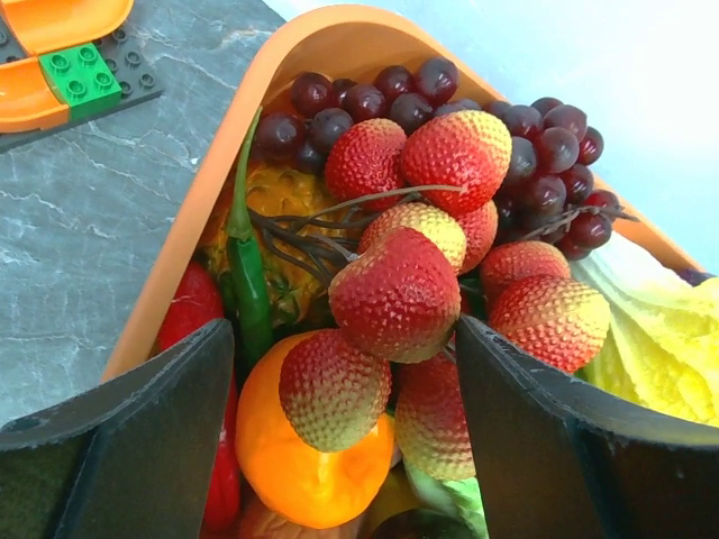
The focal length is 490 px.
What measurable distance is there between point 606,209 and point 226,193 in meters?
0.179

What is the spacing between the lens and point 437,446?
17.4 centimetres

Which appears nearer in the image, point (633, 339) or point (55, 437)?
point (55, 437)

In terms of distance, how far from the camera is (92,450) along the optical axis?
67mm

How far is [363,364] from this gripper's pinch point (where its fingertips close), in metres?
0.012

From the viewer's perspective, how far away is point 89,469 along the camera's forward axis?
65 millimetres

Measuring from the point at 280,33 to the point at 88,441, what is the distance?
0.540ft

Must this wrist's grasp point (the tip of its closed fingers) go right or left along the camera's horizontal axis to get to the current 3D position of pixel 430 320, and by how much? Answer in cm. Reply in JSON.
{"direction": "right", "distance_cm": 2.5}

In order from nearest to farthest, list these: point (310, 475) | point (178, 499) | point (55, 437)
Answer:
point (55, 437) < point (178, 499) < point (310, 475)

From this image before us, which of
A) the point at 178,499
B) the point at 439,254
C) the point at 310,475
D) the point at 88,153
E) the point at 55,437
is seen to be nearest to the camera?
the point at 55,437

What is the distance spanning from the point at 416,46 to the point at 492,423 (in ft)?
0.583

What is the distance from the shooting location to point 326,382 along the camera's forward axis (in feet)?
0.482

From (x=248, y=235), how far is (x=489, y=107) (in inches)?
5.34

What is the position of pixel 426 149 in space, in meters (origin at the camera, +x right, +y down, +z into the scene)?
(0.025, -0.044, 0.181)

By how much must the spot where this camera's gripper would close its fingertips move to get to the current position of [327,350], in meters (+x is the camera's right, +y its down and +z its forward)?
(-0.005, 0.006, 0.001)

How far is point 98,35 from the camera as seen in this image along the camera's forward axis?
0.281 metres

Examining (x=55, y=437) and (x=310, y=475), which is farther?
(x=310, y=475)

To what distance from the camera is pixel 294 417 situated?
15.2cm

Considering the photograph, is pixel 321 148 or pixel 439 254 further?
pixel 321 148

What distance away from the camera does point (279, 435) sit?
182 millimetres

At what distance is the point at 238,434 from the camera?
19.2 cm

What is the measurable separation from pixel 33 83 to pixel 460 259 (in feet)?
0.836

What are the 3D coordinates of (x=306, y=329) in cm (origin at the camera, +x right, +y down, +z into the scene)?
(-2.6, 2.9, 23.4)

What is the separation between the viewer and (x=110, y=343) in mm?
281

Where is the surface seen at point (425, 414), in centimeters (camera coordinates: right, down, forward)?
(2.4, 5.3, 17.7)

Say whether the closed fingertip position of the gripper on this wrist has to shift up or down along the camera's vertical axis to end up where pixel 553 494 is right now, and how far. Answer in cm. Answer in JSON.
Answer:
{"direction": "down", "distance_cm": 1.8}

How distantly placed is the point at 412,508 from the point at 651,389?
0.121 metres
